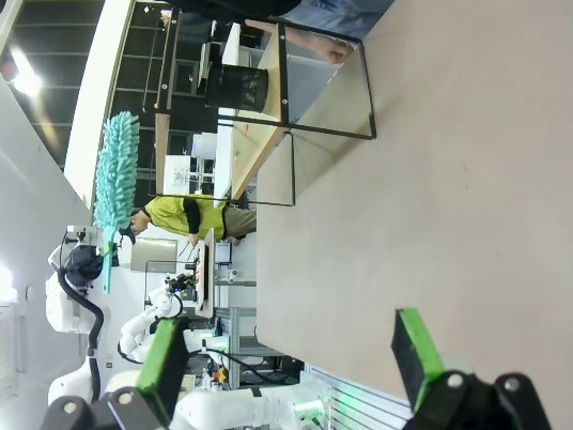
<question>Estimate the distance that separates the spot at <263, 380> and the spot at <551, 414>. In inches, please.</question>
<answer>About 96.6 inches</answer>
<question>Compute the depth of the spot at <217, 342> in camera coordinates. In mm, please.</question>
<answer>About 2411 millimeters</answer>
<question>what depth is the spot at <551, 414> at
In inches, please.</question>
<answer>About 9.9 inches</answer>
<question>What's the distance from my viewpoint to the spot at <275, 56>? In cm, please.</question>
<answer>About 60.8 centimeters</answer>
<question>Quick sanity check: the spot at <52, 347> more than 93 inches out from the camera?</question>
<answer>Yep</answer>
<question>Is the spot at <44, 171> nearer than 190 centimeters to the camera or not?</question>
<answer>Nope</answer>
